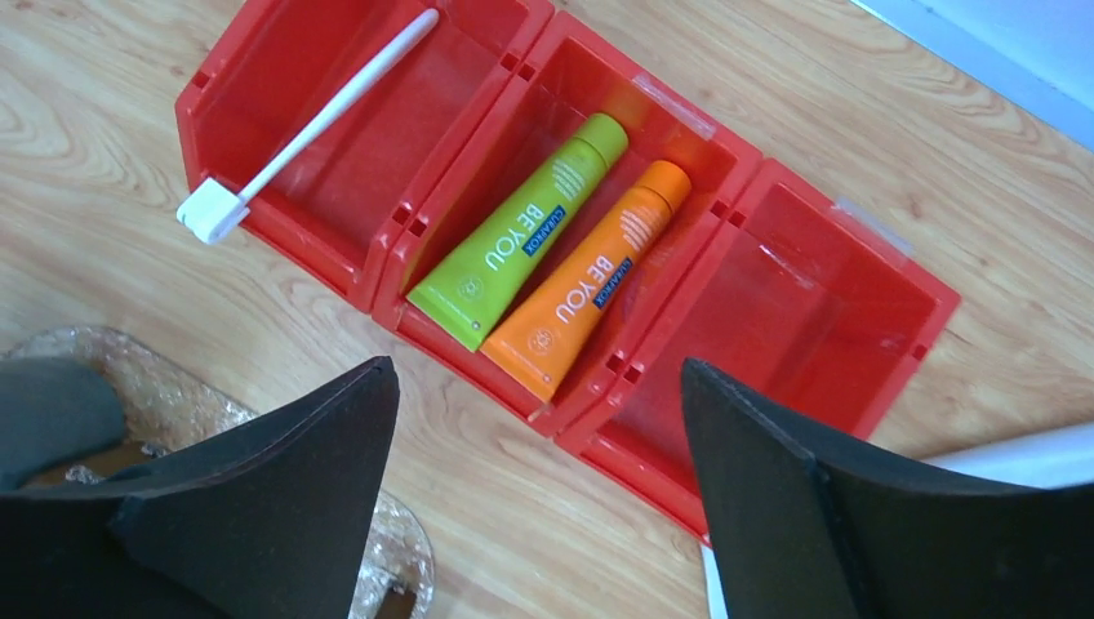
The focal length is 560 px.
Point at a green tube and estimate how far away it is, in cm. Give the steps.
Location: (465, 293)
Opposite edges: (440, 325), (605, 115)
Size in the image = √((605 - 440)² + (325 - 115)²) = 267 px
Physical size ≈ 14.8 cm
Depth = focal length × physical size / size in the image = 560 × 14.8 / 267 = 31.0 cm
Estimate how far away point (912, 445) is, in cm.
34.6
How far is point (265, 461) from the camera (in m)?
0.082
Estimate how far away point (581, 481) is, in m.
0.340
